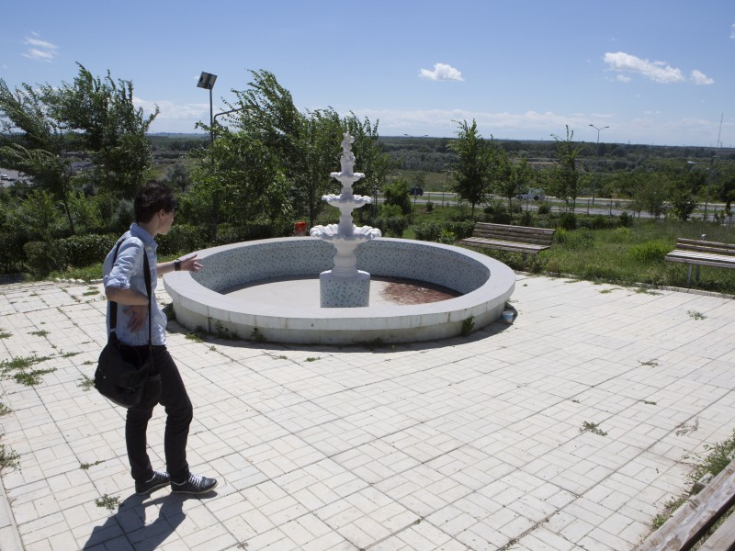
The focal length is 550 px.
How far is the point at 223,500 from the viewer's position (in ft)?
12.5

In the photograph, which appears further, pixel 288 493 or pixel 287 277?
pixel 287 277

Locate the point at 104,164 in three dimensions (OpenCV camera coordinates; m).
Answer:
(-7.57, -3.18, 15.76)

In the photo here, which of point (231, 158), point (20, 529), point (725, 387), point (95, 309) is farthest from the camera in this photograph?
point (231, 158)

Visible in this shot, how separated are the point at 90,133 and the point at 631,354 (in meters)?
15.0

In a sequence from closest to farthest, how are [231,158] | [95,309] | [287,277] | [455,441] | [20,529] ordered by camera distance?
[20,529], [455,441], [95,309], [287,277], [231,158]

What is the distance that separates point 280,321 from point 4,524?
3838 mm

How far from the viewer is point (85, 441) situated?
462 cm

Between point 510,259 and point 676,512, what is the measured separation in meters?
9.50

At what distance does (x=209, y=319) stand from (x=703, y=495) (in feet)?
19.2

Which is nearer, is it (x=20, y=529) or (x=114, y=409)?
(x=20, y=529)

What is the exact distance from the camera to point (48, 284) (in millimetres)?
10869

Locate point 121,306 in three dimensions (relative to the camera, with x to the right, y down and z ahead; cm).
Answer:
(-151, 19, 337)

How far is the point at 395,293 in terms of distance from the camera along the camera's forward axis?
10583 millimetres

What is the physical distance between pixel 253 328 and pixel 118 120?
1142 centimetres

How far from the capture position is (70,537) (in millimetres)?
3401

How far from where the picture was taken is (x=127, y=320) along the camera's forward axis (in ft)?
10.9

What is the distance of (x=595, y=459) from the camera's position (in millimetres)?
4461

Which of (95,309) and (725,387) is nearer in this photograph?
(725,387)

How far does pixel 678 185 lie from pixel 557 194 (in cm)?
1771

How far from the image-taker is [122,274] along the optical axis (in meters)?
3.15

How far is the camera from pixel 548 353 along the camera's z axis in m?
7.07

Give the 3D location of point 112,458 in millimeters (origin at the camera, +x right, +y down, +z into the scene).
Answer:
(-2021, 1453, 4342)
